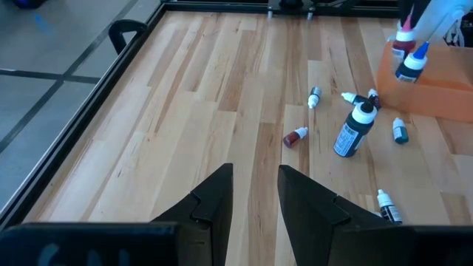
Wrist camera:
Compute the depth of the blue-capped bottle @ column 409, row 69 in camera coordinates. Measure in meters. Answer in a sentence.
The blue-capped bottle @ column 409, row 69 has a depth from the camera of 0.377 m.
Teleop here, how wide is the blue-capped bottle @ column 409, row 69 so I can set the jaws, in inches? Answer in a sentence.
Measured across, the blue-capped bottle @ column 409, row 69 comes to 1.2 in.
